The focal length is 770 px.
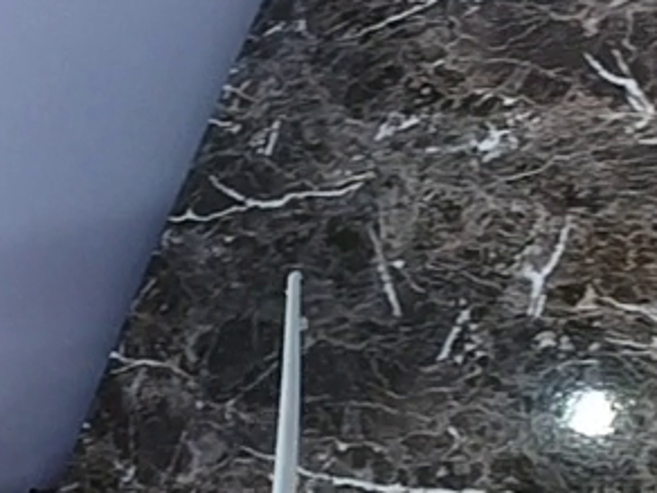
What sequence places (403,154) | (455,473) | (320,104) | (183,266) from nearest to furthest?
(455,473) < (403,154) < (320,104) < (183,266)

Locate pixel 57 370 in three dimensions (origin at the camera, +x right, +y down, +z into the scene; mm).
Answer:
(-294, 137, 800)

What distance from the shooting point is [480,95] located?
1.886 ft

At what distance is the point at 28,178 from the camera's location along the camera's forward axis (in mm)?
758

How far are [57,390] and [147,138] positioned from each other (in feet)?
0.980

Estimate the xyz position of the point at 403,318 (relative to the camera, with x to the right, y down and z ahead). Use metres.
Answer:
(0.054, 0.051, 0.548)

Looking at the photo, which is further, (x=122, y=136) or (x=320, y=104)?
(x=122, y=136)

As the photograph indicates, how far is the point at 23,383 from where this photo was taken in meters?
0.775

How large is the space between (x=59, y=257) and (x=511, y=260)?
0.498 metres

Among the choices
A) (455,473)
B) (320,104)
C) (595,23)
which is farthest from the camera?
(320,104)

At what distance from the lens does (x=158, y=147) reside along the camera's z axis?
33.58 inches

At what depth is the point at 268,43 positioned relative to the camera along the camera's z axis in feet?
2.689

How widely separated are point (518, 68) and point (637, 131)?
0.123m

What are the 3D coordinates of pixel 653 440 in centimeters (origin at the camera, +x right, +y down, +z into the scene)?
(17.7, 10.5, 38.7)

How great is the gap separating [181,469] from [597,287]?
39.3 cm

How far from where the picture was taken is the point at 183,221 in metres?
0.804

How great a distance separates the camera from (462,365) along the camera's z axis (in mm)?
495

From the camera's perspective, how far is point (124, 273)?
2.751 feet

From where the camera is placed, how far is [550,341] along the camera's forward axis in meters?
0.458

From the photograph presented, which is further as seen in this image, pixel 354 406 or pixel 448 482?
pixel 354 406

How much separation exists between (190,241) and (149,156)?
133 millimetres

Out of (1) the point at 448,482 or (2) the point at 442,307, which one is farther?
(2) the point at 442,307

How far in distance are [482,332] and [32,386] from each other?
51.6cm
